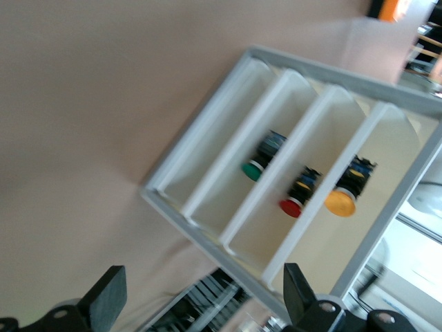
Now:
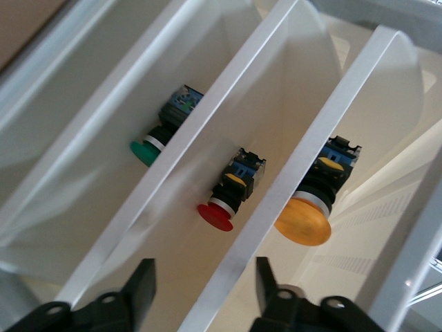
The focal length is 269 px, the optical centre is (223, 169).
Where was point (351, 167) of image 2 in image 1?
[369, 175]
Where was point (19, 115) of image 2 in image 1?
[188, 152]
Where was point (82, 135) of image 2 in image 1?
[225, 162]
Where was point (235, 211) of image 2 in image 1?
[302, 205]
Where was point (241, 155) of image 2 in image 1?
[306, 171]
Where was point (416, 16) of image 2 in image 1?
[397, 96]
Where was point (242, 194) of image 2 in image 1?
[307, 195]
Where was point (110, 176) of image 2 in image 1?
[231, 183]
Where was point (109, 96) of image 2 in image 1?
[237, 142]
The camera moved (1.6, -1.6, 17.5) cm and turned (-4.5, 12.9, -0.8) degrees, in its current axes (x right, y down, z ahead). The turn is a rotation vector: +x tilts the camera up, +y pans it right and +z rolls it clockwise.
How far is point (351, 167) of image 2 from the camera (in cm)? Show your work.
In image 1: (369, 175)
Lens distortion: small
With the camera's turn undone = (369, 175) rotated by (4.5, -12.9, 0.8) degrees = (298, 156)
Parallax in x = 298 − 351 = -53 px
Pixels from centre = 298 − 223 = 75 px
Depth = (focal length × move right − pixels from centre × move ahead) ÷ parallax = (269 × 1.6 − 75 × 17.5) ÷ (-53) = (430.4 − 1312.5) ÷ (-53) = -882.1 ÷ (-53) = 16.6 cm
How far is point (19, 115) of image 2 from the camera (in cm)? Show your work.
In image 1: (188, 152)
Lens distortion: small
With the camera's turn undone = (188, 152) rotated by (4.5, -12.9, 0.8) degrees = (123, 128)
Parallax in x = 123 − 19 = 104 px
Pixels from centre = 123 − 223 = -100 px
Depth = (focal length × move right − pixels from centre × move ahead) ÷ parallax = (269 × 1.6 − (-100) × 17.5) ÷ 104 = (430.4 − (-1750)) ÷ 104 = 2180.4 ÷ 104 = 21.0 cm
